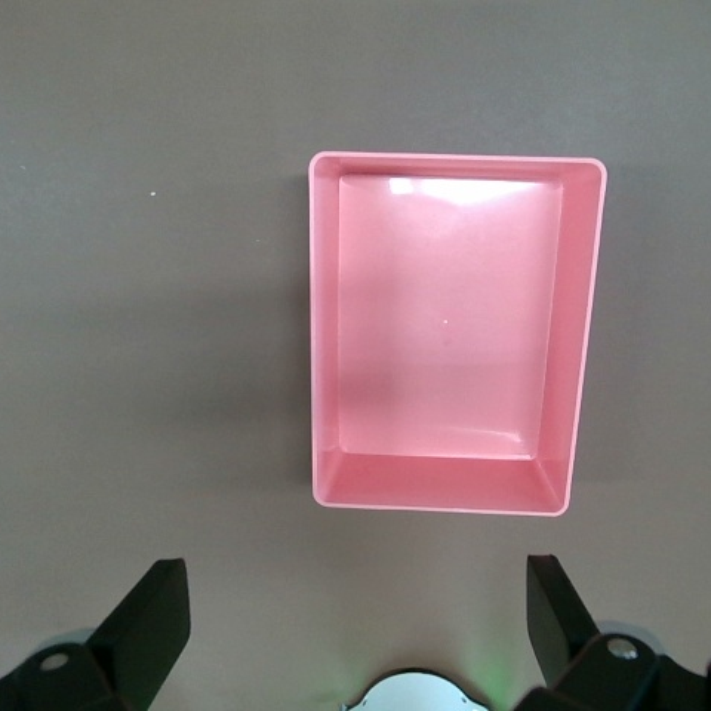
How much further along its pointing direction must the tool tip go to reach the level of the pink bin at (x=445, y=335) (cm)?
44.2 centimetres
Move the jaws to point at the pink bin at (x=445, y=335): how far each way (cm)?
right: 6.6 centimetres and up: 3.2 centimetres
